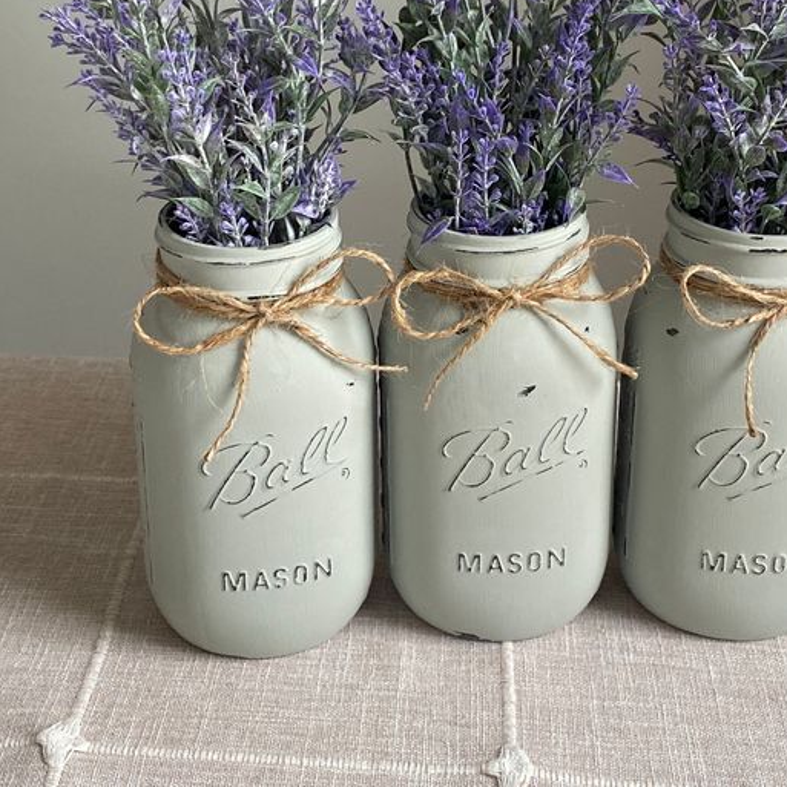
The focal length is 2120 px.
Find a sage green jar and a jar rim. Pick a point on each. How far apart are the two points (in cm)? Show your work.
Sage green jar: pixel (704, 454), depth ≈ 84.9 cm
Jar rim: pixel (246, 252), depth ≈ 79.5 cm
Gap across the image ≈ 19.4 cm
Depth gap = 84.9 - 79.5 = 5.4 cm
Straight-line distance = sqrt(gap across the image^2 + depth gap^2) = sqrt(19.4^2 + 5.4^2) = 20.1 cm
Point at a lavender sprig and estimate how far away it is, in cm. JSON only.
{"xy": [502, 48], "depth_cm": 79.4}
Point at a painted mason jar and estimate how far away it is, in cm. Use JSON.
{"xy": [272, 461], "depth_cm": 82.2}
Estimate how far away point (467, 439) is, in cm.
83.5
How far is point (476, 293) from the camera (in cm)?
81.8
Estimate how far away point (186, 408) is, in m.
0.812
